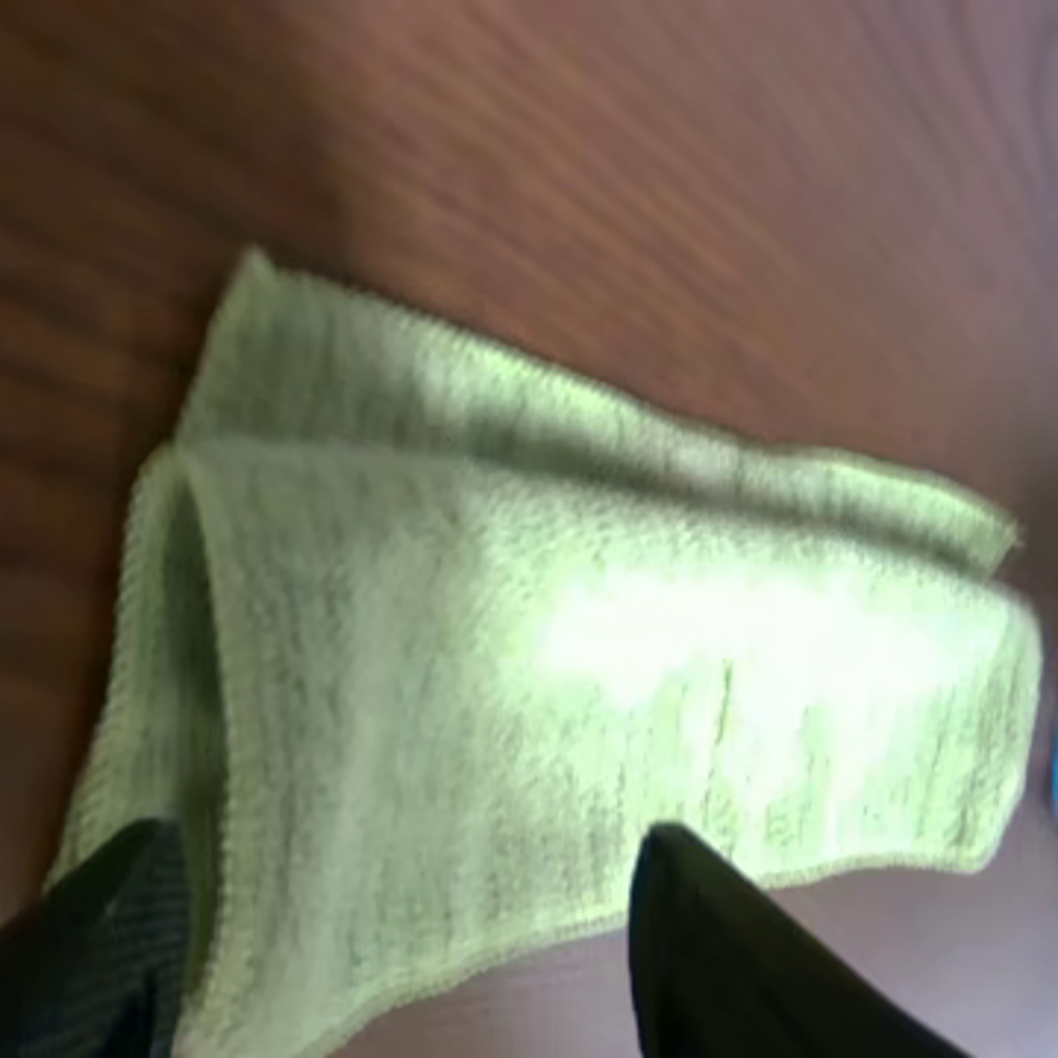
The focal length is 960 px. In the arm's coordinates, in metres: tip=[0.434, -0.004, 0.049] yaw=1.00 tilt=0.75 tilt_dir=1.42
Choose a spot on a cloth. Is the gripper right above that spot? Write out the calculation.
Cloth: pixel (601, 677)
Spot straight below the gripper: (131, 705)
Gap right in the picture ≈ 0.093 m
Gap up in the picture ≈ -0.012 m, ignoring height (the point only appears above the landing spot because of the viewpoint)
Picture right, in the arm's axes = (cos(yaw), sin(yaw)) = (cos(1.00), sin(1.00)) = (0.540, 0.841)
Picture up, in the arm's axes = (-sin(yaw), cos(yaw)) = (-0.841, 0.540)
Move = gap right × picture right + gap up × picture up = 0.093 × (0.540, 0.841) + (-0.012) × (-0.841, 0.540) = (0.060, 0.072) m
Target = tip + move = (0.434, -0.004) + (0.060, 0.072) = (0.494, 0.068) m
Length of the move = √(0.060² + 0.072²) = 0.094 m
Lined up (within 0.02 m)? 0.094 ≥ 0.02, so no
